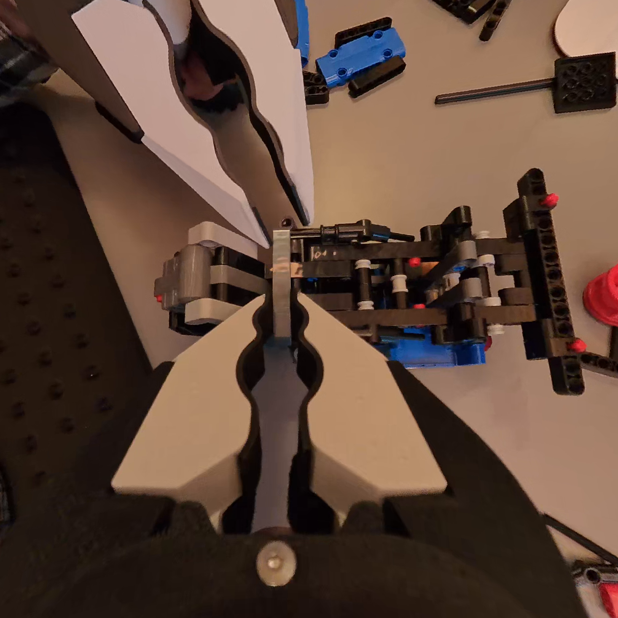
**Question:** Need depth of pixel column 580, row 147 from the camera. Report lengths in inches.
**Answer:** 9.0 inches

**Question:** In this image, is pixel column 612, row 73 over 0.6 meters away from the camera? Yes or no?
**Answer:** no

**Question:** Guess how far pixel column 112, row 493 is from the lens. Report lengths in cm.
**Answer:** 5.7 centimeters

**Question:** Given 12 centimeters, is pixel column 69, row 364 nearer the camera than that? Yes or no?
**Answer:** no

